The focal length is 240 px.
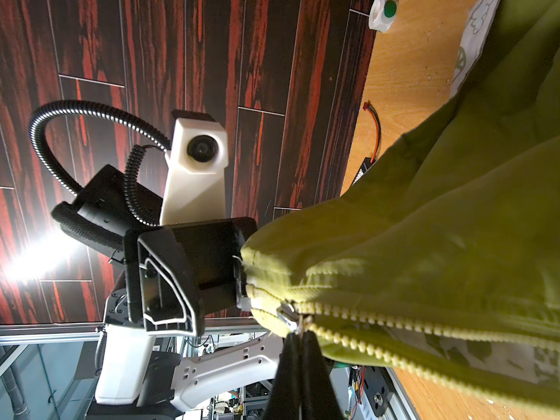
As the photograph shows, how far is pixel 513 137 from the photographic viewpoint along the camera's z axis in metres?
0.189

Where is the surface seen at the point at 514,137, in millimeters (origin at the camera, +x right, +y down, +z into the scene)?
(198, -57, 188)

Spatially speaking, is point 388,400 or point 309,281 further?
point 388,400

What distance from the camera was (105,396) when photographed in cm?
32.2

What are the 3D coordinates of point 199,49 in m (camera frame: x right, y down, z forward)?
(-0.166, -0.313, 0.516)

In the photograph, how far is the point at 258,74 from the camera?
548mm

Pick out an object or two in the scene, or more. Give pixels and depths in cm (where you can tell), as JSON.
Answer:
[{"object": "similar bloom", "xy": [39, 255], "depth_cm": 63.9}, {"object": "zipper teeth", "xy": [414, 326]}]

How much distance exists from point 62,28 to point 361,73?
608 millimetres

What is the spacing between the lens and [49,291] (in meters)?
0.681

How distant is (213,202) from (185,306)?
75 millimetres

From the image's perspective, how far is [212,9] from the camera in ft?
1.619

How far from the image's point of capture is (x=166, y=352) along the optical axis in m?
0.391

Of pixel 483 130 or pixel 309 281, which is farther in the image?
pixel 483 130

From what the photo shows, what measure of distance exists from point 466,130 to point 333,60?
43.9 centimetres

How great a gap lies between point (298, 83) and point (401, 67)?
242mm

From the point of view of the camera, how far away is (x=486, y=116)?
0.209 meters

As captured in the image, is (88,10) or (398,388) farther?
(88,10)

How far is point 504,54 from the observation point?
20.0cm
